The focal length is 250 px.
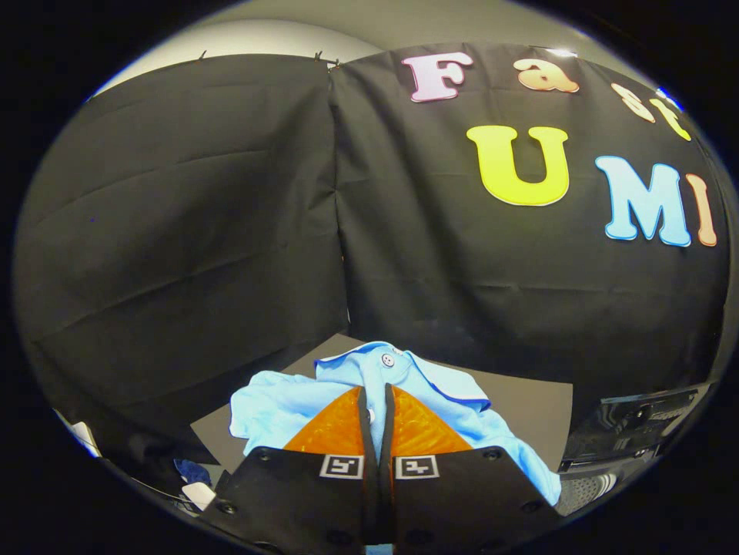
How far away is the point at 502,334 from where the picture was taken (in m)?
0.752

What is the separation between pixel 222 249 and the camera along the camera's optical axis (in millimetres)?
599

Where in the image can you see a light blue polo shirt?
[283,408]

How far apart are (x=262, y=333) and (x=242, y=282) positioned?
193 mm

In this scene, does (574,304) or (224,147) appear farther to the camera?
(574,304)

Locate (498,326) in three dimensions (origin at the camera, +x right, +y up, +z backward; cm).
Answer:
(43.3, -18.6, -75.5)

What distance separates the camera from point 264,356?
2.366ft

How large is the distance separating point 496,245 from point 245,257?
0.741m

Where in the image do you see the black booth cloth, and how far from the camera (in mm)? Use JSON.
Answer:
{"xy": [191, 231], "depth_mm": 524}

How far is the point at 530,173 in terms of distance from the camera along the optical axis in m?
0.589

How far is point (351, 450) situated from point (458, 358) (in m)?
0.908

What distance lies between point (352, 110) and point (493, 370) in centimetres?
122.3

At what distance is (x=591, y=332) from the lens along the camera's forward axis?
557mm

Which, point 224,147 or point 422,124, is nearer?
point 224,147

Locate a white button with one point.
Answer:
(388, 361)

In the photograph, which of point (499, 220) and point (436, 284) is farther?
point (436, 284)

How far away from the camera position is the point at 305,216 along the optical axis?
76.2cm

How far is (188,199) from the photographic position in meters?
0.497

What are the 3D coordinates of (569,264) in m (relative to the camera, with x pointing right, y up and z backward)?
(0.593, 0.055, -0.580)

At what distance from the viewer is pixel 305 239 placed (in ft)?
2.536
